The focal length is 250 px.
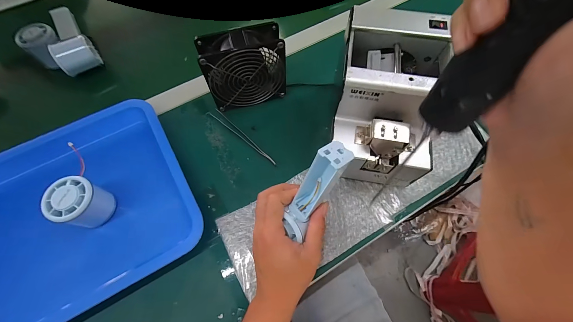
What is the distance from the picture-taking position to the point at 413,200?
36.2cm

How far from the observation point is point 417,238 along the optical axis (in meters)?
1.026

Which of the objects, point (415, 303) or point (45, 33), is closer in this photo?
point (45, 33)

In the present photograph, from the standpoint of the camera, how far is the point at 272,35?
355mm

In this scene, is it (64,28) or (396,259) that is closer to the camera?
(64,28)

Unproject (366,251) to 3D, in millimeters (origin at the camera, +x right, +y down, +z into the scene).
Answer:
(331, 376, 1043)

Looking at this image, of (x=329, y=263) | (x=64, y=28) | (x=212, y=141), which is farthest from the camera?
(x=64, y=28)

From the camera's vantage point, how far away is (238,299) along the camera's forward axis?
0.318 metres

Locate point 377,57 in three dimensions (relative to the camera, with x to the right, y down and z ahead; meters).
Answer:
(0.111, -0.127, 0.307)

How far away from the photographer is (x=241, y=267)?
332 millimetres

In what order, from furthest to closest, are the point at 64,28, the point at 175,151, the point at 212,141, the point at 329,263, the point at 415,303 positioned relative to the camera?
the point at 415,303 > the point at 64,28 > the point at 212,141 > the point at 175,151 > the point at 329,263

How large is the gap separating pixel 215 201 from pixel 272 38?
9.70 inches

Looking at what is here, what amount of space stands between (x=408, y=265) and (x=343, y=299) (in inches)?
27.34

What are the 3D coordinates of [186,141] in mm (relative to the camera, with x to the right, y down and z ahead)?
(-154, -29, 385)

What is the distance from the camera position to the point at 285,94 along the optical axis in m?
0.435

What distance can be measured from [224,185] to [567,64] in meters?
0.348

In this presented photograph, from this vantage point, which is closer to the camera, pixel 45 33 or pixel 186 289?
pixel 186 289

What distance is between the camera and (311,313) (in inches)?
18.54

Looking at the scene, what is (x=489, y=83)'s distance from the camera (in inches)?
5.66

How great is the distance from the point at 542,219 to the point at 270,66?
1.090 ft

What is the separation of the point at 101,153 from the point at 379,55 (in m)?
0.435

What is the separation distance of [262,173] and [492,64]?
299 millimetres

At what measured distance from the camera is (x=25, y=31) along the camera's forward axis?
0.434m
